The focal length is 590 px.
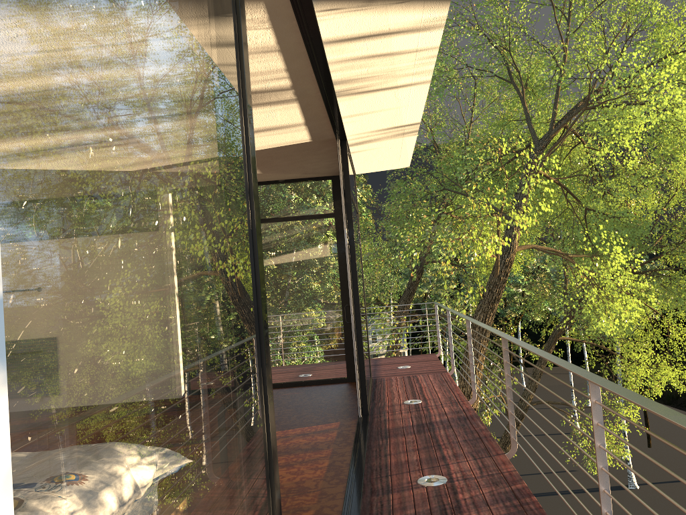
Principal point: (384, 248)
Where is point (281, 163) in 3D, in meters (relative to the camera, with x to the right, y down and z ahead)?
(-1.00, -0.83, 5.79)

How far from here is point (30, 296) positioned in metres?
0.38

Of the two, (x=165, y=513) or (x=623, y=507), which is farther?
(x=623, y=507)

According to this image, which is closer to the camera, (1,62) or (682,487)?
(1,62)

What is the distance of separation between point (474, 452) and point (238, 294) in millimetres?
3365

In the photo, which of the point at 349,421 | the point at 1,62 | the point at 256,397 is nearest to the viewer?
the point at 1,62

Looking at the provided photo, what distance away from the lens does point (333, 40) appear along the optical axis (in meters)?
3.21

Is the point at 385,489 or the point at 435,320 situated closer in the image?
the point at 385,489

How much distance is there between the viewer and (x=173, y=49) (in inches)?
27.7

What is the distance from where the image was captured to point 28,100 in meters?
0.39

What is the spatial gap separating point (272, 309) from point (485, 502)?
4478mm

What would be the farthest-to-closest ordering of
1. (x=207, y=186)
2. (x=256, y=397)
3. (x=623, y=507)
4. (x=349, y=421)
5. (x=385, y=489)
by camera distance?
(x=349, y=421) → (x=385, y=489) → (x=623, y=507) → (x=256, y=397) → (x=207, y=186)

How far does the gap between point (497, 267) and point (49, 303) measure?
10.00m

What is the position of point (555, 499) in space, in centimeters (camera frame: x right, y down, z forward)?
(816, 1203, 2838)

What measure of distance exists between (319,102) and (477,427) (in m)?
2.70

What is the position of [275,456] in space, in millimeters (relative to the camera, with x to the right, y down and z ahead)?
(-196, 373, 1066)

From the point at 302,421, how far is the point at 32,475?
16.8 ft

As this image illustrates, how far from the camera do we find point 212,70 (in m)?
0.87

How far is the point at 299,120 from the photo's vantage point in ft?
14.8

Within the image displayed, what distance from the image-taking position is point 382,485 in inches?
136

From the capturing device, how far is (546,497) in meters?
28.8

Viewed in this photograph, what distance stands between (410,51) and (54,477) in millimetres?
3595

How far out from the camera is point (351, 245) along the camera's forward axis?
5328mm
